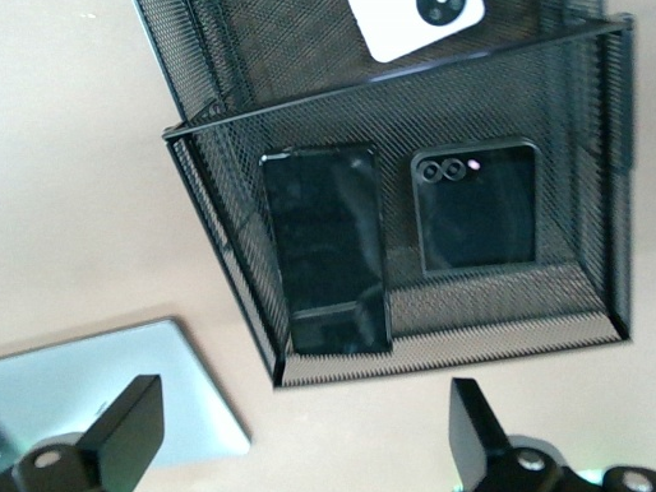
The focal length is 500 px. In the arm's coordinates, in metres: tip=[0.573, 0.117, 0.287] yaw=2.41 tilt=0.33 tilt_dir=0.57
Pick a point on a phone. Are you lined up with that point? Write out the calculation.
Phone: at (322, 189)
Spot straight below the gripper: (346, 202)
Offset right in the image: about -0.014 m
Offset up in the image: about 0.009 m
Image right, in the arm's axes = (cos(yaw), sin(yaw)) = (cos(2.41), sin(2.41)) = (-0.744, 0.668)
Image up, in the arm's axes = (-sin(yaw), cos(yaw)) = (-0.668, -0.744)
Move = offset right * image right + offset up * image up = -0.014 * (-0.744, 0.668) + 0.009 * (-0.668, -0.744) = (0.004, -0.016) m
New position = tip + move = (0.573, 0.117) + (0.004, -0.016) = (0.577, 0.101) m
Distance to move = sqrt(0.004^2 + (-0.016)^2) = 0.016 m
Lined up (within 0.02 m)? 0.016 < 0.02, so yes
